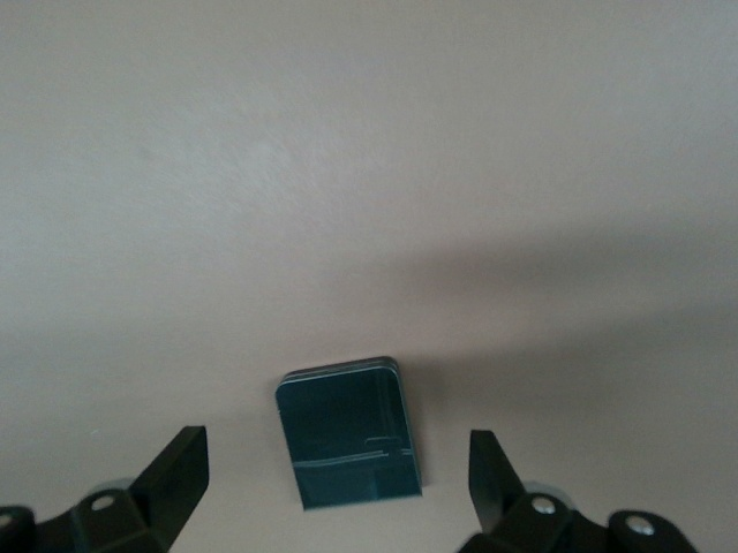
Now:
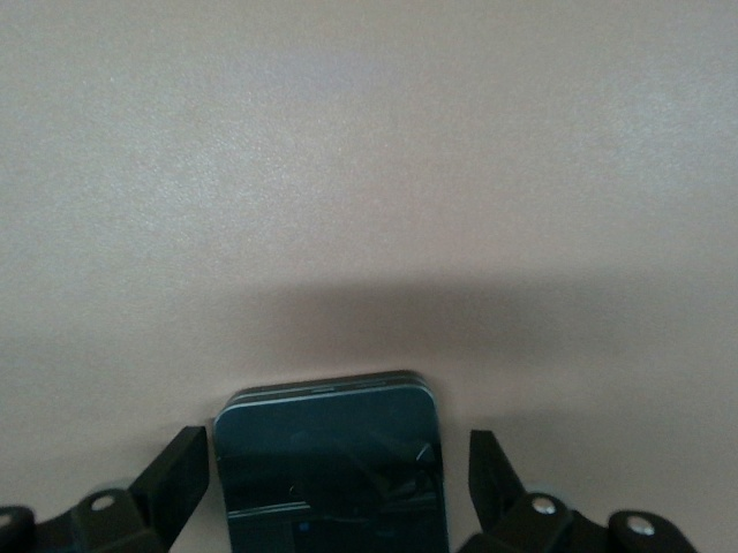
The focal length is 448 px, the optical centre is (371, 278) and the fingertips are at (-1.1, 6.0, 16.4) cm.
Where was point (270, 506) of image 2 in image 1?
[324, 460]
